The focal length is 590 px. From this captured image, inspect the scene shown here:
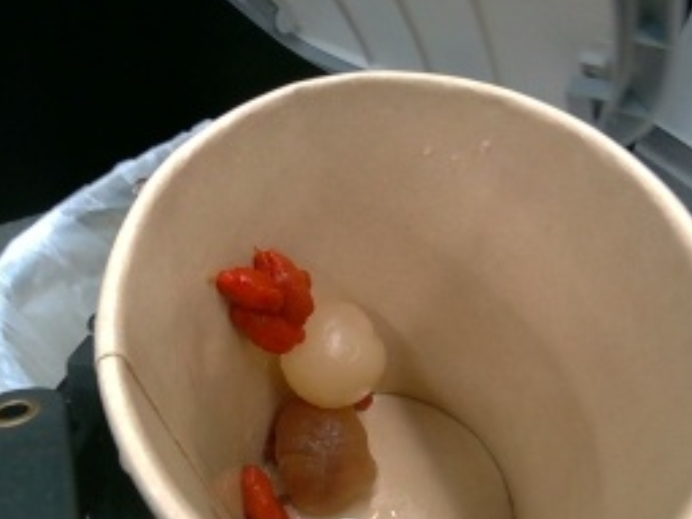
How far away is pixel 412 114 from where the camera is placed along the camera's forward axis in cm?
11.2

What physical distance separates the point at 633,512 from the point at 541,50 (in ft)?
0.493

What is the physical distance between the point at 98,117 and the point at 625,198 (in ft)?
3.856

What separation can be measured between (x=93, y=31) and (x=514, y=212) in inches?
42.03

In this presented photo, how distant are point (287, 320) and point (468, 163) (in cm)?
5.0

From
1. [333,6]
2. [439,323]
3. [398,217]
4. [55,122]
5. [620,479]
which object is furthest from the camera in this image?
[55,122]

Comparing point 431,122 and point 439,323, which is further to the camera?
point 439,323

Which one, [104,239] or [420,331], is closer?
[420,331]

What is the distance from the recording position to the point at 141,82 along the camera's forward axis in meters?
1.089

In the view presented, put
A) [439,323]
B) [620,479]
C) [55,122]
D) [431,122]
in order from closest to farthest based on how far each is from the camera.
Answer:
[620,479]
[431,122]
[439,323]
[55,122]

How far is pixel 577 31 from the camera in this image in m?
0.168

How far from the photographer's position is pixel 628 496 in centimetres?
8.1

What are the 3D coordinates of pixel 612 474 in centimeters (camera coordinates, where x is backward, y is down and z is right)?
(-8.9, 3.2, 4.0)

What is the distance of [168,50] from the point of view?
41.85 inches

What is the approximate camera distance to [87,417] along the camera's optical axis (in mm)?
71

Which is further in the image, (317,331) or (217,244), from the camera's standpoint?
(317,331)

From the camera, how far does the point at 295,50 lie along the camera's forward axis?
11.07 inches

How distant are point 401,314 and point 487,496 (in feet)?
0.173

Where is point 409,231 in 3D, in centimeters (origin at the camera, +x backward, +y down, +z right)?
(-13.9, -0.7, 1.5)

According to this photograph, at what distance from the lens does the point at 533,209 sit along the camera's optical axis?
0.360 ft

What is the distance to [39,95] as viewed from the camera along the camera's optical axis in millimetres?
1044

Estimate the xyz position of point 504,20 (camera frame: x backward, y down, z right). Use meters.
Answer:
(-0.185, -0.075, 0.050)

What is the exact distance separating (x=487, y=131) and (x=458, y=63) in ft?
0.420
